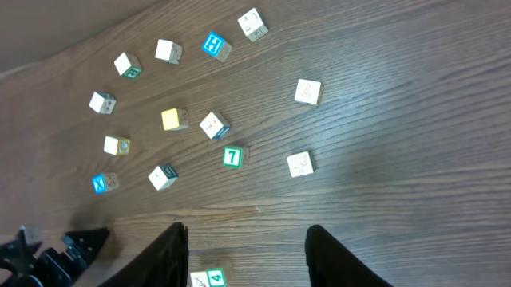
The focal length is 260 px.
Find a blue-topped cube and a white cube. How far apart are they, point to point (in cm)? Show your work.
Blue-topped cube: at (217, 47), depth ≈ 39.1 cm
White cube: at (254, 28), depth ≈ 37.2 cm
Offset in the image plane ≈ 5.9 cm
Depth offset = 39.1 − 37.2 = 1.9 cm
Straight-line distance = √(offset in the image plane² + depth offset²) = √(5.9² + 1.9²) = 6.2 cm
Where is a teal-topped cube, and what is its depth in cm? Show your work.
Pixel: (126, 63)
Edge pixels: (119, 74), (136, 57)
Apparent size = √((136 − 119)² + (74 − 57)²) = 24 px
Actual size ≈ 4.3 cm
Distance = focal length × actual size / apparent size = 260 × 4.3 / 24 = 46.6 cm
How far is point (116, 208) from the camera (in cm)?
51.0
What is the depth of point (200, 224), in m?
0.44
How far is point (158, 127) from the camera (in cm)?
47.0
